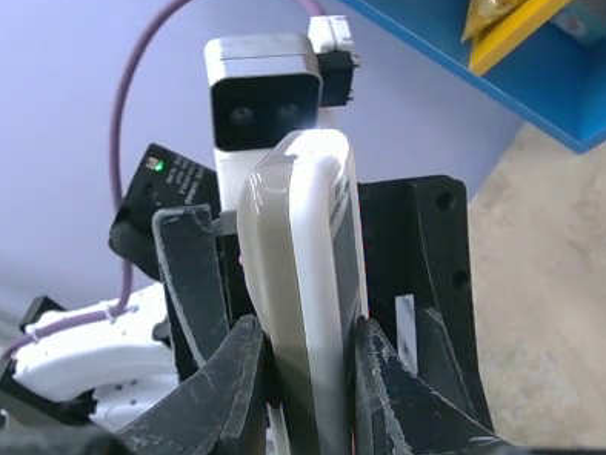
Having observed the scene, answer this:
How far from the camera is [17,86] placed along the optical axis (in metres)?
0.648

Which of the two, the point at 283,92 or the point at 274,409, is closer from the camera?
the point at 274,409

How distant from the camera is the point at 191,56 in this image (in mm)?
646

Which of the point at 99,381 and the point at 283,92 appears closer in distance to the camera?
the point at 283,92

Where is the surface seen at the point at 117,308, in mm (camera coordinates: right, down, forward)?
(-137, 60, 449)

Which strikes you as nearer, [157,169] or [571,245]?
[157,169]

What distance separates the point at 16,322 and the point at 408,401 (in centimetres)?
80.0

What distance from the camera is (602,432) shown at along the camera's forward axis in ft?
1.303

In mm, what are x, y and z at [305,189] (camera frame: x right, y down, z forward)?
(0, -7, 111)

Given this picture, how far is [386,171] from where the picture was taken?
0.720m

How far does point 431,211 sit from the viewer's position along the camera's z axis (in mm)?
236

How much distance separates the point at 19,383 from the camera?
0.490 m

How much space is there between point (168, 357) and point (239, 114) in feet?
0.798

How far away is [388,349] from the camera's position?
11.9 cm

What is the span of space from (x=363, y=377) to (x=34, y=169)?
0.680 meters

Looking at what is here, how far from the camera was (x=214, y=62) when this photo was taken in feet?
0.749

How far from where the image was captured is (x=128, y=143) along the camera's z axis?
0.687 m

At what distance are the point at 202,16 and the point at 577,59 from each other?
0.376 metres

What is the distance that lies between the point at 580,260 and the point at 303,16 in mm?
365

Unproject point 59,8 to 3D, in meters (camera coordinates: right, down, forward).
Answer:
(-0.242, -0.217, 0.614)

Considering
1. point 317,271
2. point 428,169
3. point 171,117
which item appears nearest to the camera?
point 317,271

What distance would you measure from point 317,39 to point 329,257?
5.86 inches

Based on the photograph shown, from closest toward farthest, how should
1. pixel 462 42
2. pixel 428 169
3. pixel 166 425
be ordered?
pixel 166 425 → pixel 462 42 → pixel 428 169
